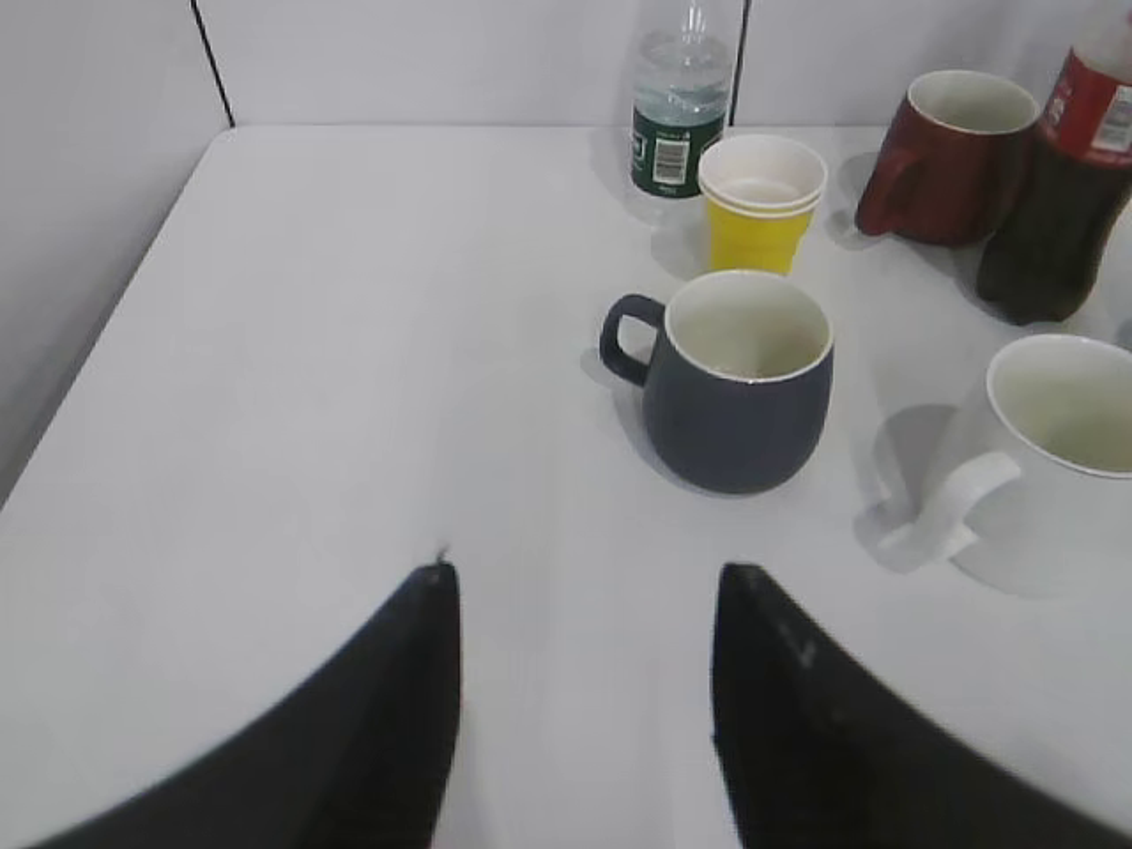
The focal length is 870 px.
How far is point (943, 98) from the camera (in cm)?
55.8
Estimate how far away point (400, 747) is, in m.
0.086
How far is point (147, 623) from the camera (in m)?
0.382
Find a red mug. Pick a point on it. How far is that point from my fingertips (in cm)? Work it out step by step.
Where the fingertips would meet: pixel (586, 652), depth ≈ 12.0 cm
Red mug: pixel (945, 184), depth ≈ 52.9 cm
Forward = object depth - fingertip depth = 52.9 - 12.0 = 40.9 cm
Right of the fingertips ≈ 22.6 cm
Down from the fingertips ≈ -16.2 cm
Straight-line distance = √(forward² + right² + down²) = √(40.9² + 22.6² + (-16.2)²) = 49.5 cm
